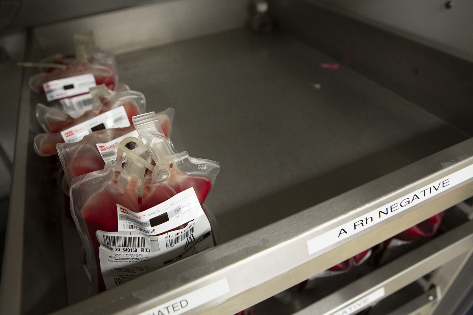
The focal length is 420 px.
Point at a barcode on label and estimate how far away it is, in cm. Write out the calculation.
Pixel: (124, 241)
Edges: (103, 239), (144, 242)
Size in the image = √((144 - 103)² + (242 - 239)²) = 41 px
True size ≈ 3.6 cm
Distance = focal length × true size / size in the image = 420 × 3.6 / 41 = 36.9 cm
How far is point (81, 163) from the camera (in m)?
0.440
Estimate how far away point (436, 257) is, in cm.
53.7
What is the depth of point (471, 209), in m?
0.547
